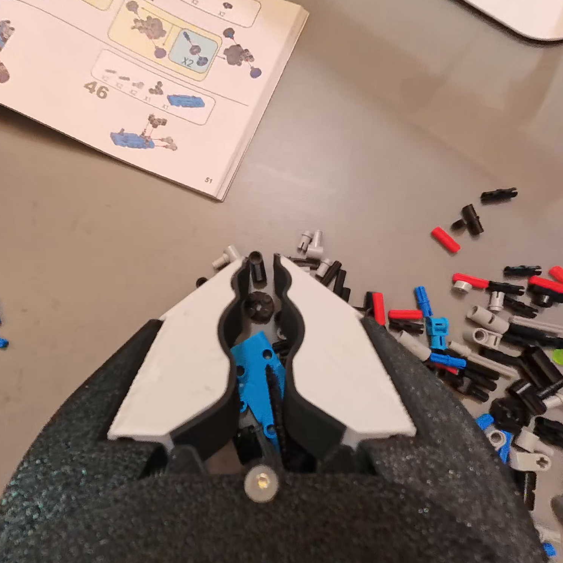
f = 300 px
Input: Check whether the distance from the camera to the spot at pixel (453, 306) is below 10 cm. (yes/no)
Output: No.
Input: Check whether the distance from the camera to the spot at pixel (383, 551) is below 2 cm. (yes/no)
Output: No.
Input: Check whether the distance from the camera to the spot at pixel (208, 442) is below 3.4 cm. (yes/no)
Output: No.
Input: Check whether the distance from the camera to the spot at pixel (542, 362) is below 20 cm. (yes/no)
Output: Yes.
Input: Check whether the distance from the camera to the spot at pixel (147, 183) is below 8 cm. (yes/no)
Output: No.
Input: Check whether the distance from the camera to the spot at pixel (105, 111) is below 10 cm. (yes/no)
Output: No.
